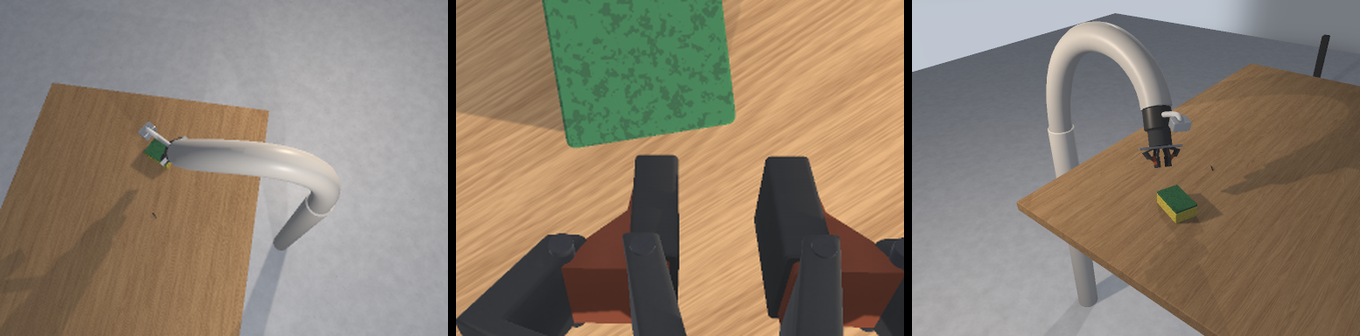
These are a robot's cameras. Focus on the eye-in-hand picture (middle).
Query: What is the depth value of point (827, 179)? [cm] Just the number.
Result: 23.3
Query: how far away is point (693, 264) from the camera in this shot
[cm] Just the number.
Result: 23.2
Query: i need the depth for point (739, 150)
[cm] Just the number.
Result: 22.5
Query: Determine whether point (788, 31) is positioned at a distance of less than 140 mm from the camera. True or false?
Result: false
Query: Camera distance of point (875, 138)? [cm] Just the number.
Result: 23.3
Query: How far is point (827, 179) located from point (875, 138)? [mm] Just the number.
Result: 29
